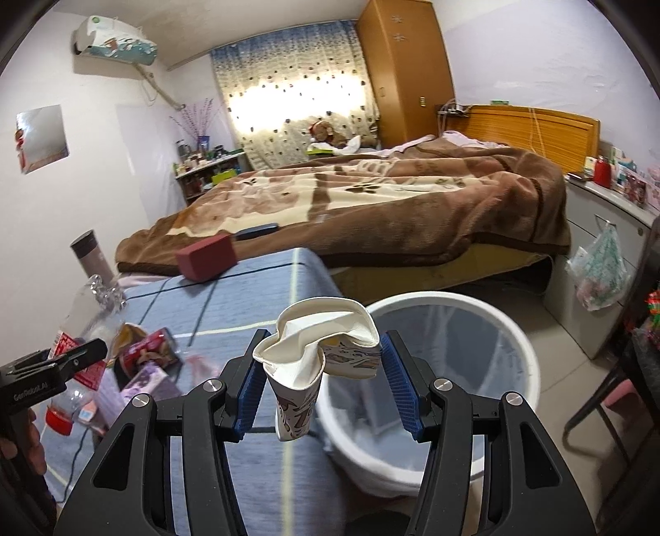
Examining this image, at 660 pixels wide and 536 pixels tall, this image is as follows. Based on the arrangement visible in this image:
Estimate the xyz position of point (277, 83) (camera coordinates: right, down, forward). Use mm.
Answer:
(-477, -1960, 2053)

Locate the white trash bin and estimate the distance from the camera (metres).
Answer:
[512, 330], 0.226 metres

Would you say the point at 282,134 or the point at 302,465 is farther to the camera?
the point at 282,134

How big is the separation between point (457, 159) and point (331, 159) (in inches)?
37.49

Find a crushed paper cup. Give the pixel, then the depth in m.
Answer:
[318, 351], 0.092 m

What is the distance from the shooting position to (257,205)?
3.336ft

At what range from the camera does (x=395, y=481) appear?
0.14 m

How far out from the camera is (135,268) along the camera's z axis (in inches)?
26.61

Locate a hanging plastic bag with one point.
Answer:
[602, 268]

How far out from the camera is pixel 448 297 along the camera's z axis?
0.979 ft

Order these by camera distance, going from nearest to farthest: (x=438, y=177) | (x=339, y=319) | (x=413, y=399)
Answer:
(x=413, y=399)
(x=339, y=319)
(x=438, y=177)

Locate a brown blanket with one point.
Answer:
(371,198)

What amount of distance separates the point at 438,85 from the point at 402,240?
6.082ft

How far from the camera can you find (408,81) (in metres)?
1.51

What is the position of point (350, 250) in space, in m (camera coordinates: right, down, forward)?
(0.068, -0.060, 0.650)

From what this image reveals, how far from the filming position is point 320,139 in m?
2.33

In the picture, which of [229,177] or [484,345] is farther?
[229,177]

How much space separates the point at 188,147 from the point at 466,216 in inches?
107.27

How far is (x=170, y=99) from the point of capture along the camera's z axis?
1847mm

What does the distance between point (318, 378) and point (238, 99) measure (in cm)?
283.8

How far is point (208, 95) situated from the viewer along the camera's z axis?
2.01 m
